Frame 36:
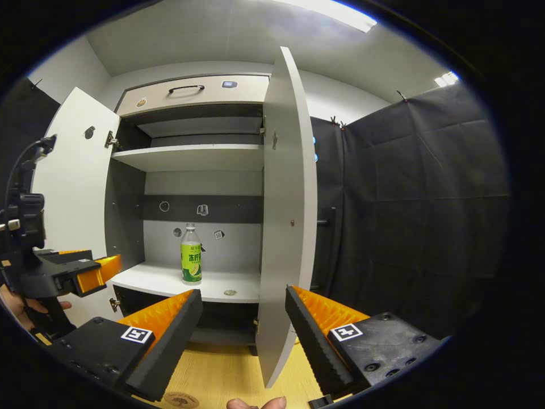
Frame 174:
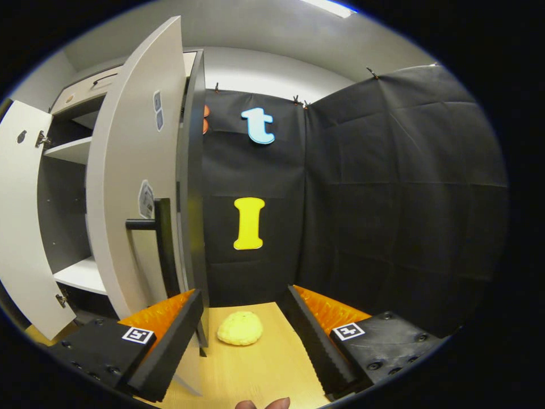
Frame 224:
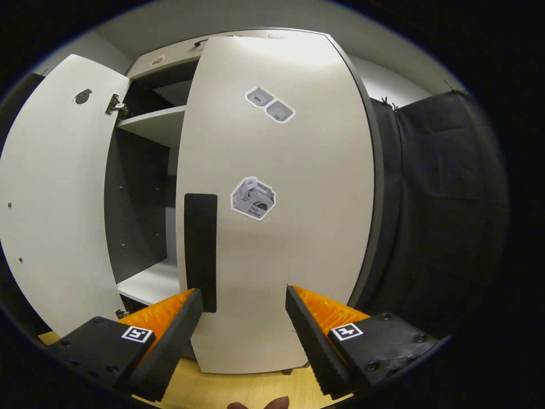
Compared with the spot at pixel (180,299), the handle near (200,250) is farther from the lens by four inches.
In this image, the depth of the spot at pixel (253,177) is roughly nine inches.
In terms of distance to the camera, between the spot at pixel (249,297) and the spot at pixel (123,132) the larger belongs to the spot at pixel (123,132).
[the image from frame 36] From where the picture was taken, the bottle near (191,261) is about nineteen inches away.
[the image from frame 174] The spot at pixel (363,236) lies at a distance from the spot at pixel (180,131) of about thirty-four inches.
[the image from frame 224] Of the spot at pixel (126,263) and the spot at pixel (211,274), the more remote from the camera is the spot at pixel (126,263).
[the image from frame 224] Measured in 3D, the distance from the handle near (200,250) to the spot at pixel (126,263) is thirteen inches.
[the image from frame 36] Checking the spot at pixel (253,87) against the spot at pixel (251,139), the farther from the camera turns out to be the spot at pixel (251,139).
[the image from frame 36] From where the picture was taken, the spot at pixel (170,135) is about twenty-five inches away.
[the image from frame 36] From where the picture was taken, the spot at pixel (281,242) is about eleven inches away.
